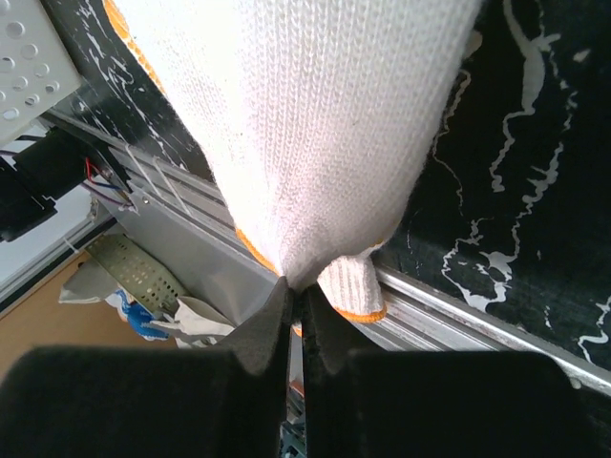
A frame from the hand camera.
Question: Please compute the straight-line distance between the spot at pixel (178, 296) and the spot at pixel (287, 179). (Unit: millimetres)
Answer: roughly 739 millimetres

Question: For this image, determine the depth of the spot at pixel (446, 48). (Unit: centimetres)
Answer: 7.8 centimetres from the camera.

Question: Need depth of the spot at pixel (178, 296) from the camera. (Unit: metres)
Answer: Around 0.787 metres.

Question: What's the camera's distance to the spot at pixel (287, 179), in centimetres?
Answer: It's about 11.3 centimetres away.

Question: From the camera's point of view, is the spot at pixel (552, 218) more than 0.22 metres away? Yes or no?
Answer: No

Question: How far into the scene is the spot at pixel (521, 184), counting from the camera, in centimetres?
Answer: 9.3 centimetres, roughly.

